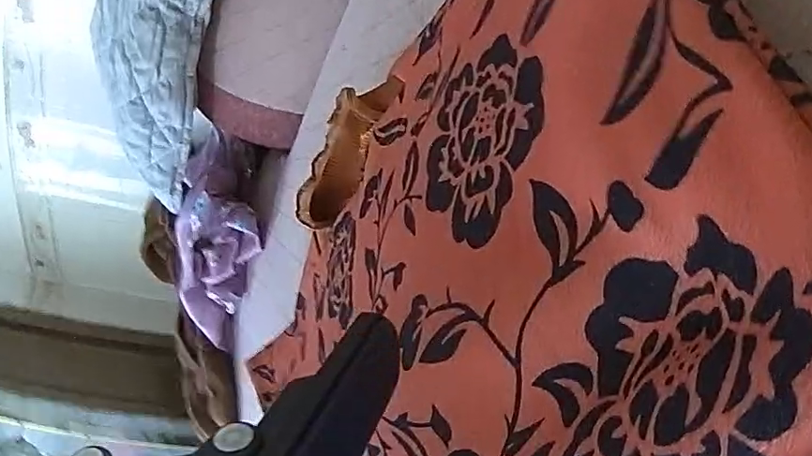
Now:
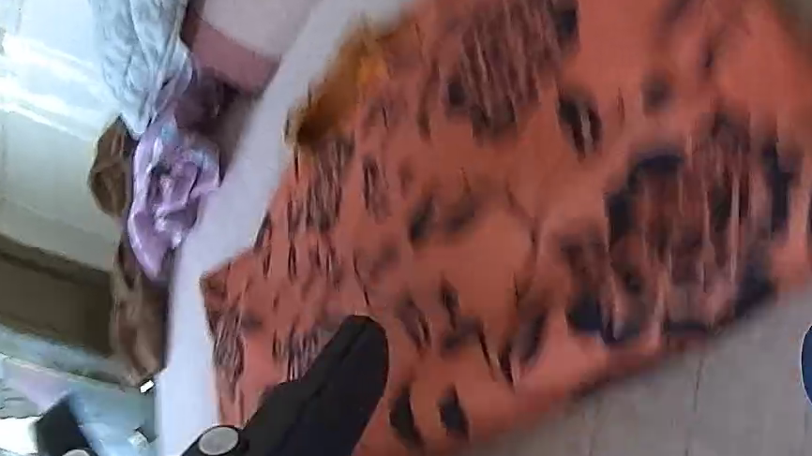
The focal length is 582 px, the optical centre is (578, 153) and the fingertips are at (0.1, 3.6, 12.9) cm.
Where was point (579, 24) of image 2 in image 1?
[546, 96]
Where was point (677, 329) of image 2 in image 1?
out of view
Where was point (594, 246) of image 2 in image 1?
[580, 396]
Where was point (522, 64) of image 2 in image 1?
[494, 144]
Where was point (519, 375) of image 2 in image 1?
out of view
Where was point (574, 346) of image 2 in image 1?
out of view
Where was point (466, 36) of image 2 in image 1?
[440, 104]
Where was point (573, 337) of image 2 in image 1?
out of view
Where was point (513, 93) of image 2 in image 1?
[487, 181]
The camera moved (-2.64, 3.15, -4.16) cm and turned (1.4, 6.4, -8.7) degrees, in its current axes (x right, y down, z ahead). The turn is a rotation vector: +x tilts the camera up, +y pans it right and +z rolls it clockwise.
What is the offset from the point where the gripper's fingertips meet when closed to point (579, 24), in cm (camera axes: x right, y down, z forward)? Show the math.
Same point in image 1: (546, 96)
Lens distortion: small
With the camera's turn undone = (546, 96) rotated by (-1.4, -6.4, 8.7) degrees = (489, 101)
Parallax in x = 489 − 579 = -90 px
Pixels from centre = 489 − 578 = -89 px
Depth = (focal length × move right − pixels from centre × move ahead) / parallax = (582 × (-2.64) − (-89) × (-4.16)) / (-90) = (-1536.48 − 370.24) / (-90) = -1906.72 / (-90) = 21.2 cm
Right of the camera = (x − centre x) × depth / focal length = (579 − 578) × 21.2 / 582 = 0.0 cm
Down from the camera = (y − centre y) × depth / focal length = (24 − 153) × 21.2 / 582 = -4.7 cm
From the fingertips = (right, down, depth) − fingertips = (0.0, -4.7, 21.2) − (0.1, 3.6, 12.9) = (-0.1, -8.3, 8.3) cm
Is that point where the fingertips would close? no
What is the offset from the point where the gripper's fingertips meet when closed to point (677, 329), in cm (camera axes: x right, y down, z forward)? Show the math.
Same point in image 1: out of view, so can't triangulate
Estimated depth ≈ 14.0 cm
Right of the camera ≈ 2.5 cm
Down from the camera ≈ 4.4 cm
From the fingertips = (right, down, depth) − fingertips = (2.5, 4.4, 14.0) − (0.1, 3.6, 12.9) = (2.4, 0.8, 1.1) cm
Is that point where the fingertips would close? maybe
